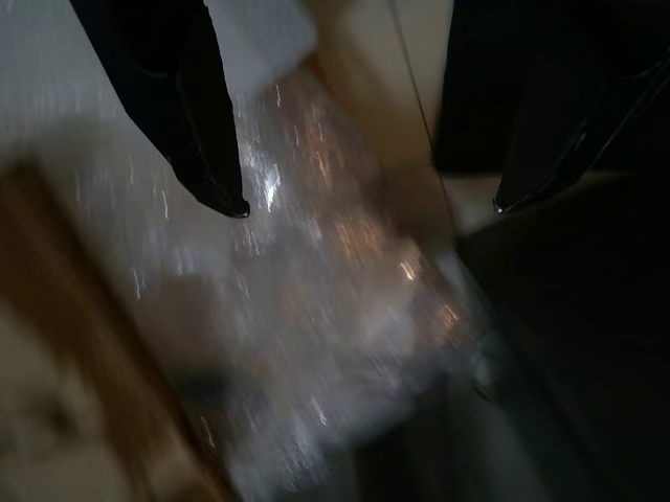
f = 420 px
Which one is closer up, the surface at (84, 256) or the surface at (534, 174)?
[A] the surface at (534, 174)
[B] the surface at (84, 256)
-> [A] the surface at (534, 174)
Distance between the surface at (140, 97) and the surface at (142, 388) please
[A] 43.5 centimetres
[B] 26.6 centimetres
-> [B] 26.6 centimetres
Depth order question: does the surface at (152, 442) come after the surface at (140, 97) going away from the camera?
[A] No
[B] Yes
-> [B] Yes
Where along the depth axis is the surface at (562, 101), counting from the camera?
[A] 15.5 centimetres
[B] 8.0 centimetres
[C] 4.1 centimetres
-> [B] 8.0 centimetres
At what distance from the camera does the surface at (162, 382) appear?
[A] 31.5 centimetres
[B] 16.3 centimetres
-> [A] 31.5 centimetres
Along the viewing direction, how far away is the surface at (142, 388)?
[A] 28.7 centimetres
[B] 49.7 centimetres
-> [A] 28.7 centimetres
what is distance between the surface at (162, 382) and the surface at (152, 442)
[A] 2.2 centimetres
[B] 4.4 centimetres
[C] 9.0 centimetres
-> [B] 4.4 centimetres
